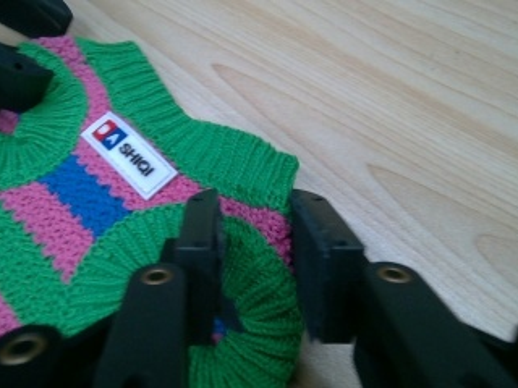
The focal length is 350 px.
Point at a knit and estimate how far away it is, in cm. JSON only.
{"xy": [23, 230], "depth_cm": 9.5}
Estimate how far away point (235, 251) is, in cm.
8.7
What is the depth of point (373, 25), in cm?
15.7
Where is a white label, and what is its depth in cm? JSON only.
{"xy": [120, 146], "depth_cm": 12.3}
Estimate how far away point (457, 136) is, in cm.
12.9
